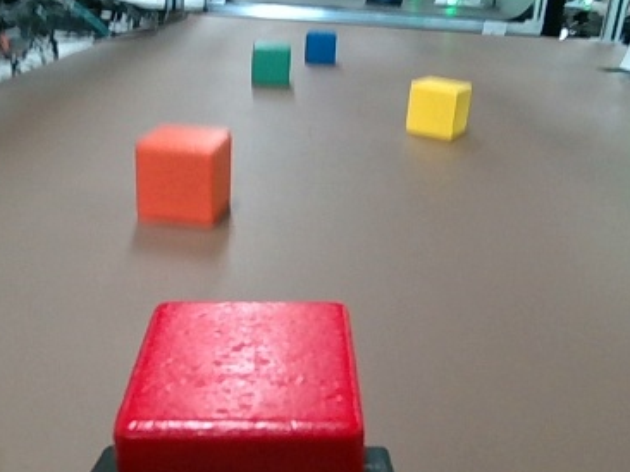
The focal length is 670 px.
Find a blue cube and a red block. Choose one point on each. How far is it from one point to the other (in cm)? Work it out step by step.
Blue cube: pixel (321, 49), depth ≈ 107.9 cm
Red block: pixel (240, 428), depth ≈ 12.5 cm
Difference across the image ≈ 33.5 cm
Depth difference = 107.9 − 12.5 = 95.4 cm
Distance = √(difference across the image² + depth difference²) = √(33.5² + 95.4²) = 101.1 cm
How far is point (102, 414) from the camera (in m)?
0.241
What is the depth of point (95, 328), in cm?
29.4
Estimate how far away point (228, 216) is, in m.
0.430
